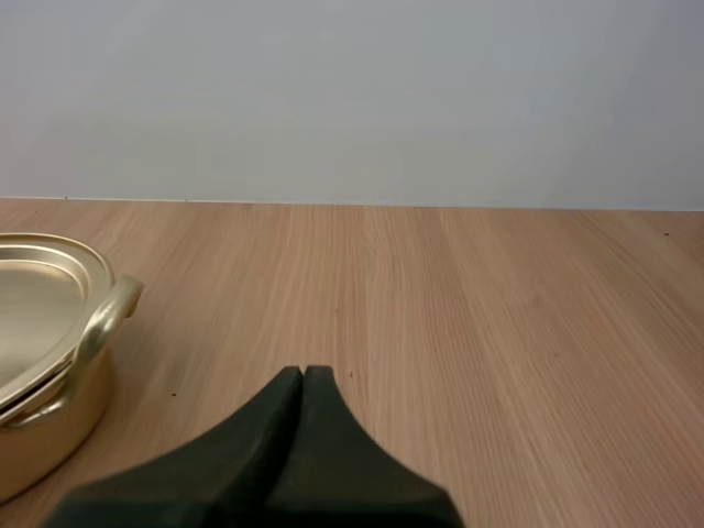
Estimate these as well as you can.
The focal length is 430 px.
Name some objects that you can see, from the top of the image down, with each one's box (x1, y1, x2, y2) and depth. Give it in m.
1. gold metal pot: [0, 233, 142, 503], 0.239 m
2. gold pot lid: [0, 233, 114, 410], 0.251 m

